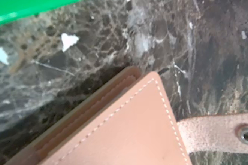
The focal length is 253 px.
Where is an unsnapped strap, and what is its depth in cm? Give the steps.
Location: (214, 134)
Endpoints: (225, 152), (225, 115)
Apparent size = 152 - 115 = 37 px
Actual size: about 1.8 cm
Distance from the camera = focal length * actual size / apparent size = 253 * 1.8 / 37 = 12.3 cm
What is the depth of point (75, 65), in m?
0.105
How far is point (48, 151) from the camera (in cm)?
9.2
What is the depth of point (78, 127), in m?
0.100
